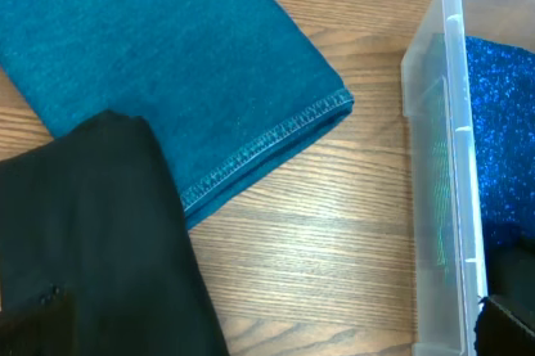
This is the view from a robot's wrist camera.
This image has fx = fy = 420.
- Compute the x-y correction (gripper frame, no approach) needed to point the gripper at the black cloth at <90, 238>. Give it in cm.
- 12.7 centimeters to the left, 10.2 centimeters down
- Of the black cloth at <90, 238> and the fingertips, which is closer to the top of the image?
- the black cloth at <90, 238>
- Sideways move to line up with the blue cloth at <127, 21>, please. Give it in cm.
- 12.4 centimeters to the left
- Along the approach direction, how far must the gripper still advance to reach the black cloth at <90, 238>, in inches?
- 6.5 inches
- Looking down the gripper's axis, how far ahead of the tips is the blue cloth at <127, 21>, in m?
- 0.298 meters
